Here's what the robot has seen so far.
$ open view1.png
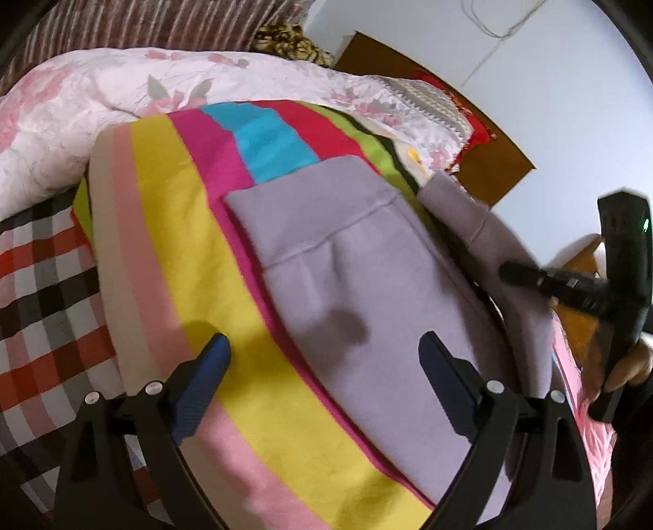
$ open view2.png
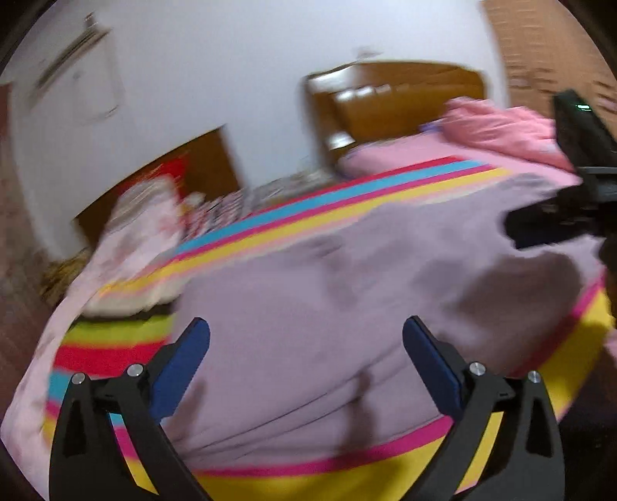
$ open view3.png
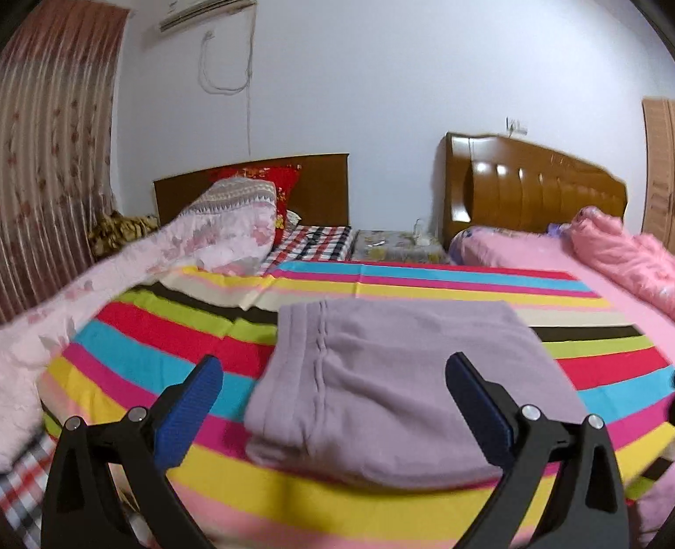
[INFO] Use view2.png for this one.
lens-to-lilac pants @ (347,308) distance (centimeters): 21.8
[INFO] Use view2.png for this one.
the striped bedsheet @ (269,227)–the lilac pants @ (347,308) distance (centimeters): 26.7
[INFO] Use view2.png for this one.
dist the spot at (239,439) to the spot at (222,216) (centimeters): 115.6
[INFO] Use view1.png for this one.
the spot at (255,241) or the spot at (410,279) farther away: spot at (410,279)
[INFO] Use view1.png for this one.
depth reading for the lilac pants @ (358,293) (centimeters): 14.5
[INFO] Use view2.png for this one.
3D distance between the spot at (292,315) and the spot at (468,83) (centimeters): 227.9
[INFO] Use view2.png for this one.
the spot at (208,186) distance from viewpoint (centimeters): 142.7
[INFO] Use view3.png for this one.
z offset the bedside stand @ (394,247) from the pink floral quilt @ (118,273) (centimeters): 50.4
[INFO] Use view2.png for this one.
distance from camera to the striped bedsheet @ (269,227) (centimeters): 44.1
